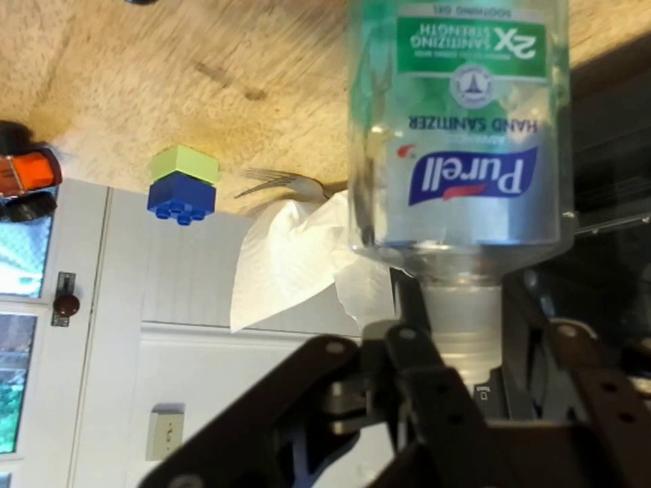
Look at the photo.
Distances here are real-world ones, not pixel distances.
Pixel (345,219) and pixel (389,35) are 26 cm apart.
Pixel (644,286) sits 36 cm from the camera.
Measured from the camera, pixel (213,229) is 177 cm away.
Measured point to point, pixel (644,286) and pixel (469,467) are 36 cm apart.
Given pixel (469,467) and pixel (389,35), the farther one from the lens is pixel (389,35).
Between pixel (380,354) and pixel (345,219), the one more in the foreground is pixel (380,354).
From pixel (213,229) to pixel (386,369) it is 170 cm.
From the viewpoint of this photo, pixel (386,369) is 12 cm away.
